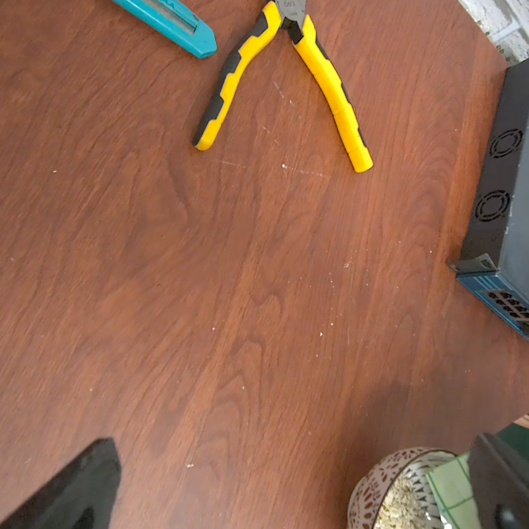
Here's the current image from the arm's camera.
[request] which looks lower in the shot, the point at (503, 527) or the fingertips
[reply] The point at (503, 527).
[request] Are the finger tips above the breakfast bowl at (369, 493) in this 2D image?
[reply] Yes.
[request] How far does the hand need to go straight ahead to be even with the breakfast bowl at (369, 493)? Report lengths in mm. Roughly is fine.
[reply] 79 millimetres.
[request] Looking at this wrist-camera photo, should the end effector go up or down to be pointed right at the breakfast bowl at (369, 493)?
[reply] Down.
